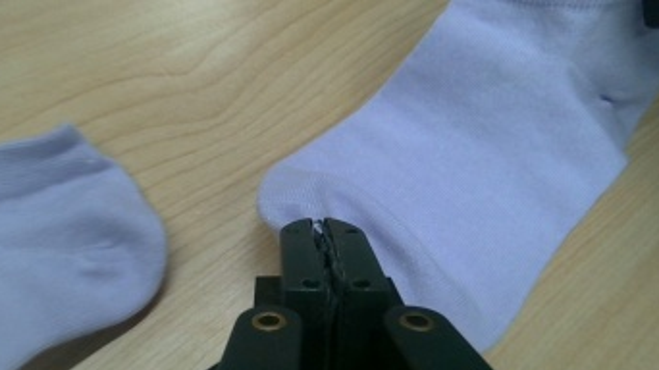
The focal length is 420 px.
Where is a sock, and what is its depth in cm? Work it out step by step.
Position in the image: (467, 168)
Edge pixels: (398, 72), (586, 210)
Apparent size = sqrt((586 - 398)**2 + (210 - 72)**2) = 233 px
Actual size ~ 8.2 cm
Depth = focal length * actual size / apparent size = 420 * 8.2 / 233 = 14.8 cm
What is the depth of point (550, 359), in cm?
13.1
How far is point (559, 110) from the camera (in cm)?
13.8
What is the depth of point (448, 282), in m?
0.110
